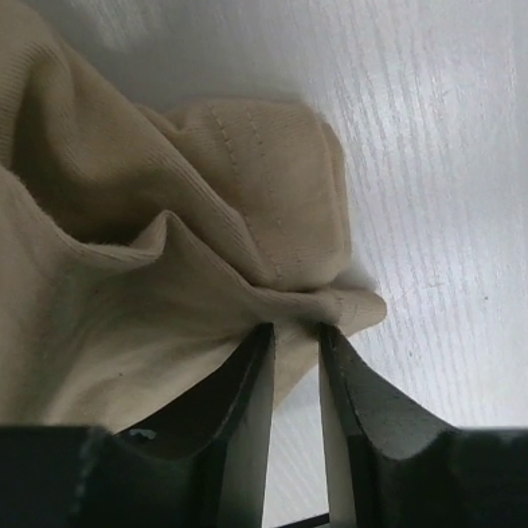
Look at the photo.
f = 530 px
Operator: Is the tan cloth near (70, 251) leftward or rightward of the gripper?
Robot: left
